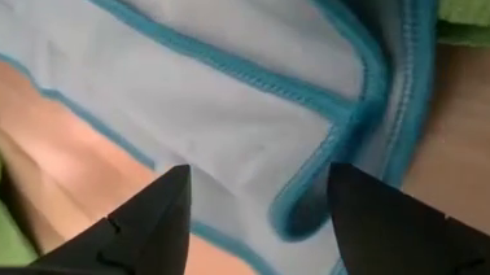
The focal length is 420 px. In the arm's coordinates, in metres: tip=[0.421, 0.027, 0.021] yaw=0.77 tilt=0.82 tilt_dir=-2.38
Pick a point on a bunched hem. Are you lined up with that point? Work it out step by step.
Bunched hem: at (353, 138)
Where the gripper would land if it went straight down: (308, 157)
Error right in the picture ≈ 0.013 m
Error up in the picture ≈ 0.011 m
Picture right, in the arm's axes = (cos(yaw), sin(yaw)) = (cos(0.77), sin(0.77)) = (0.718, 0.696)
Picture up, in the arm's axes = (-sin(yaw), cos(yaw)) = (-0.696, 0.718)
Move = error right × picture right + error up × picture up = 0.013 × (0.718, 0.696) + 0.011 × (-0.696, 0.718) = (0.002, 0.017) m
Target = tip + move = (0.421, 0.027) + (0.002, 0.017) = (0.423, 0.044) m
Length of the move = √(0.002² + 0.017²) = 0.017 m
Lined up (within 0.02 m)? 0.017 < 0.02, so yes
